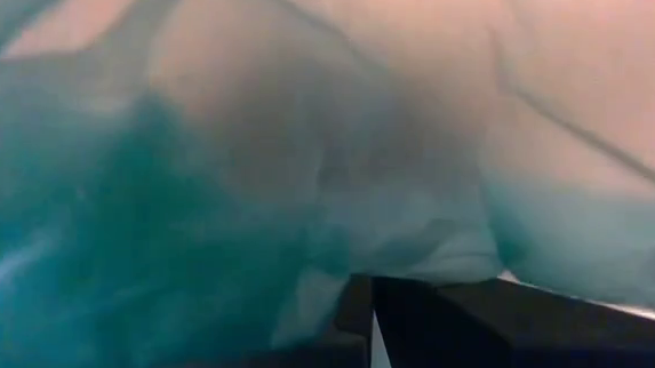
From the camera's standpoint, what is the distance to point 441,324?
63mm

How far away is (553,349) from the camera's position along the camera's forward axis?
0.042 m

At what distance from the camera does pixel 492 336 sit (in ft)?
0.159

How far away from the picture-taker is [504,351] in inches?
1.80

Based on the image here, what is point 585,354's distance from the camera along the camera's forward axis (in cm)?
4.0

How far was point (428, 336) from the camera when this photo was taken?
69 millimetres
